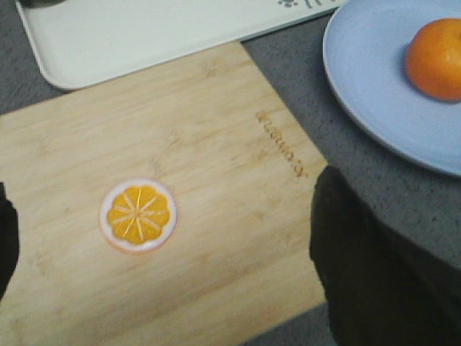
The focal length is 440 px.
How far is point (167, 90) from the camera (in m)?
0.387
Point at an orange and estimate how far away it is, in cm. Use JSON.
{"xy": [434, 49], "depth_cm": 37.3}
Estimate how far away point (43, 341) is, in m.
0.280
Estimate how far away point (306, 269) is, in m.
0.307
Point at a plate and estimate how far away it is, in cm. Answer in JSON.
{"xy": [368, 35], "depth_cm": 44.3}
